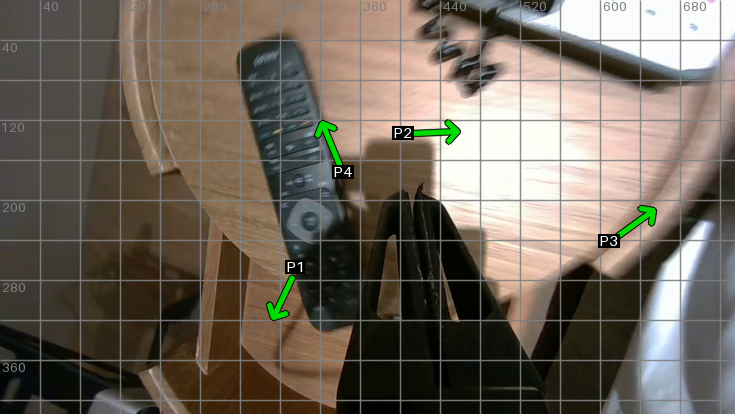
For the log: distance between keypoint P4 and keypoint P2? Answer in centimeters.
9.1 centimetres

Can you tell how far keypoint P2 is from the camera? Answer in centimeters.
24.2 centimetres

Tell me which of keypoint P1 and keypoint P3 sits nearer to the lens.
keypoint P3

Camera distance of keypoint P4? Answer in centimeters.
25.3 centimetres

